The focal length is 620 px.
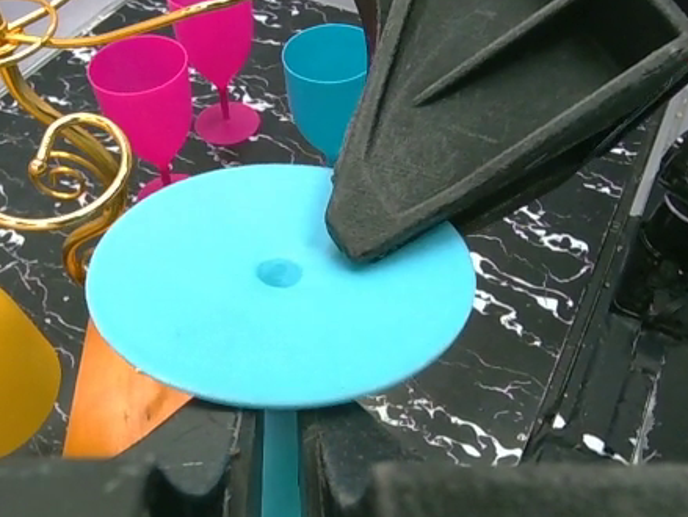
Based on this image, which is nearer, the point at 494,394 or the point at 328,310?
the point at 328,310

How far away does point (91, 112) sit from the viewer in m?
0.716

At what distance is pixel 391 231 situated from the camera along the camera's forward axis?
0.393 feet

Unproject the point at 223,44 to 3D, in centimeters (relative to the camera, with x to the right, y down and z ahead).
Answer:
(-11.7, -20.7, 59.1)

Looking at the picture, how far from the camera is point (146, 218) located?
0.125m

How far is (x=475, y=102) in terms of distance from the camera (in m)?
0.131

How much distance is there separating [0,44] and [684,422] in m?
0.532

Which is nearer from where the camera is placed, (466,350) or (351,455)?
(351,455)

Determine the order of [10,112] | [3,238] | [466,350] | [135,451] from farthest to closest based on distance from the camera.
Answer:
[10,112] → [3,238] → [466,350] → [135,451]

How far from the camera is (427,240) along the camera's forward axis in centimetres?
12.9

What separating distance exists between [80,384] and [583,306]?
1.437ft

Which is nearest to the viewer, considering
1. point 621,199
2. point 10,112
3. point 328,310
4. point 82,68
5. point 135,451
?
point 135,451

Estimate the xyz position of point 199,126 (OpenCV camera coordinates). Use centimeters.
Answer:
(-16.6, -15.2, 69.9)

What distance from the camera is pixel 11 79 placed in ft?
0.837

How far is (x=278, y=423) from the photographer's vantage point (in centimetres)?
10.4

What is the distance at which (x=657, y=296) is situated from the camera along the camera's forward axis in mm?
558

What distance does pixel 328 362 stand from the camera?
10.0 cm

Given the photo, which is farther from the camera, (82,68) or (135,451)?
(82,68)

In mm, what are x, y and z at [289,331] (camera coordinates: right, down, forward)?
(-10, 13, 106)

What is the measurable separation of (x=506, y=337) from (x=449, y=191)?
44.4 cm

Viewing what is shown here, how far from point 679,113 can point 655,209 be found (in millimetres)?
209

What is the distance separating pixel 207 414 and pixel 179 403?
1.311 feet

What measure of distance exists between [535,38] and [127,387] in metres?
0.428
